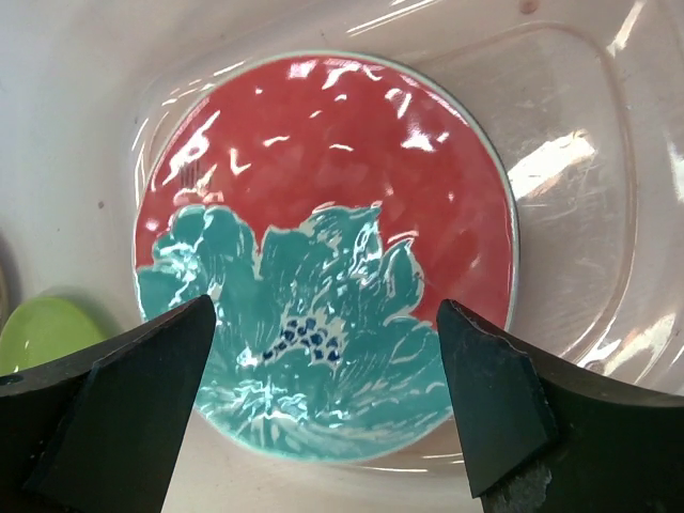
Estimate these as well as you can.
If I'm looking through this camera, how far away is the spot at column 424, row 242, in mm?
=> About 204 mm.
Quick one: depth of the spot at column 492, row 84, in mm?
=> It's 215 mm away.
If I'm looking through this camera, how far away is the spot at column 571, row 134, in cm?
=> I'd say 20.3 cm.
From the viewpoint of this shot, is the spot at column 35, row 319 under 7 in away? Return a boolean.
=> False
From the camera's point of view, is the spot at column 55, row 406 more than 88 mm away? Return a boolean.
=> False
